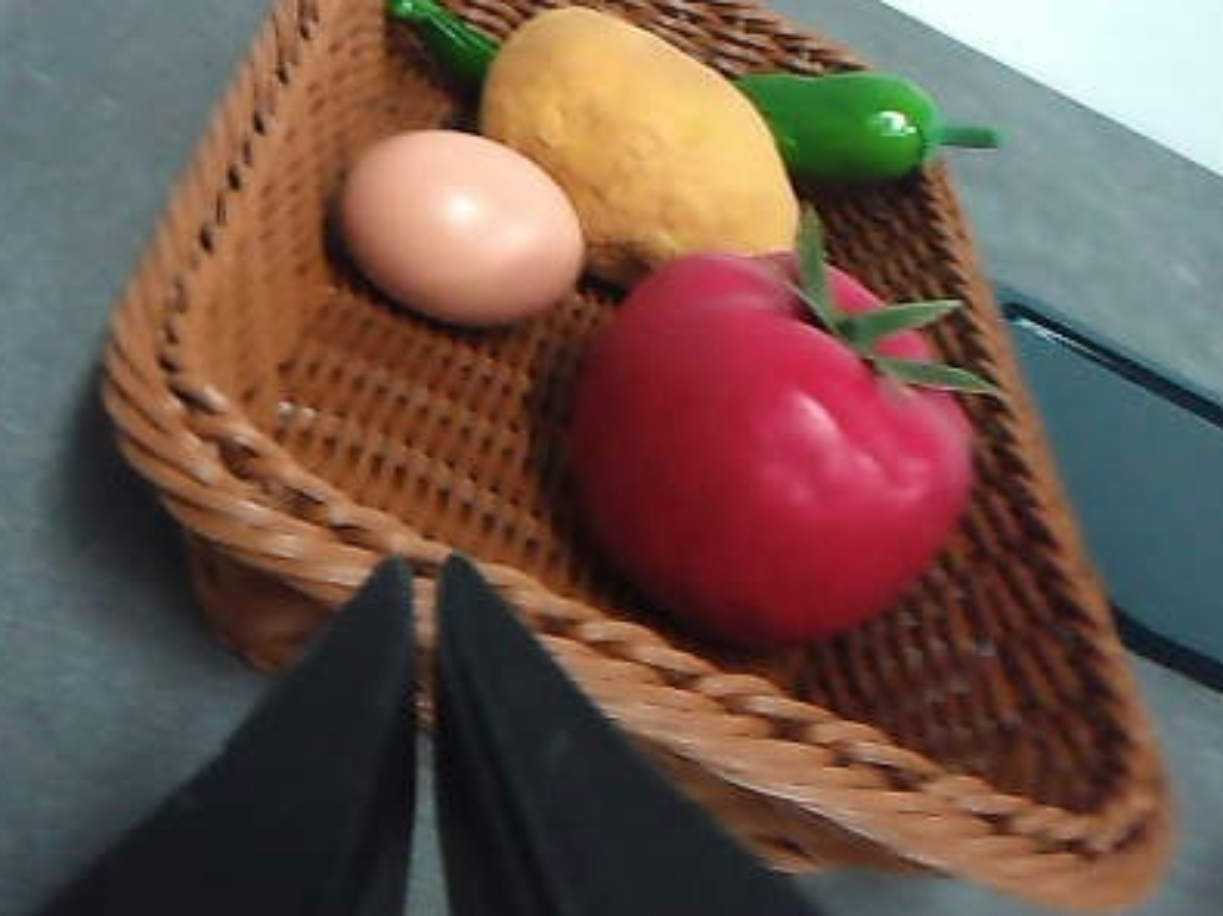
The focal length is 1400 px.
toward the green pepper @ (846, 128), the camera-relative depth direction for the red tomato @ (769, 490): farther
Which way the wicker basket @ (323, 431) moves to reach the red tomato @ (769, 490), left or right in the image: right.
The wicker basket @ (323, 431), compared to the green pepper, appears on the left side in the image.
